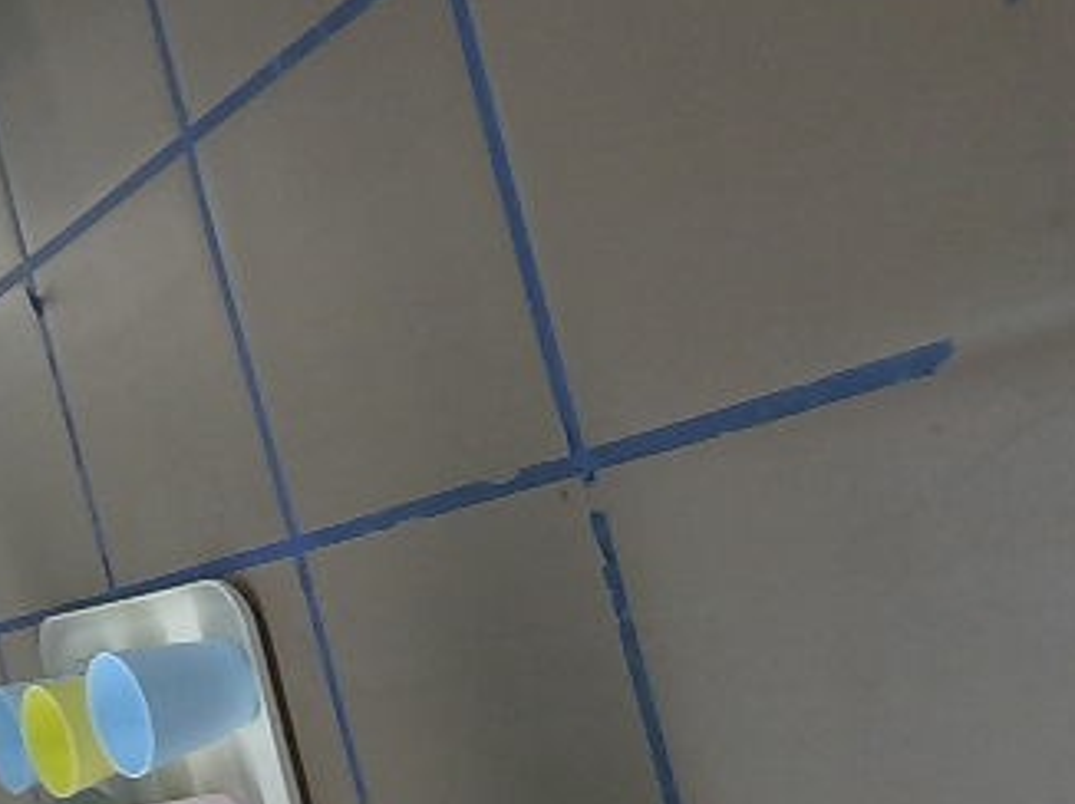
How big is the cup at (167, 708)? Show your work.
Actual size: about 10.3 cm
Endpoints: (94, 718), (258, 696)
Apparent size = sqrt((258 - 94)^2 + (718 - 696)^2) = 165 px
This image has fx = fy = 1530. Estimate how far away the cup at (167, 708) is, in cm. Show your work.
Distance = focal length * actual size / apparent size = 1530 * 10.3 / 165 = 95.5 cm
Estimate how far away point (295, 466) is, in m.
0.854
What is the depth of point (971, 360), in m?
0.513
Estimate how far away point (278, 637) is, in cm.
91.0
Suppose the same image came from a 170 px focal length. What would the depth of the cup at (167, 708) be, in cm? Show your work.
Distance = focal length * actual size / apparent size = 170 * 10.3 / 165 = 10.6 cm
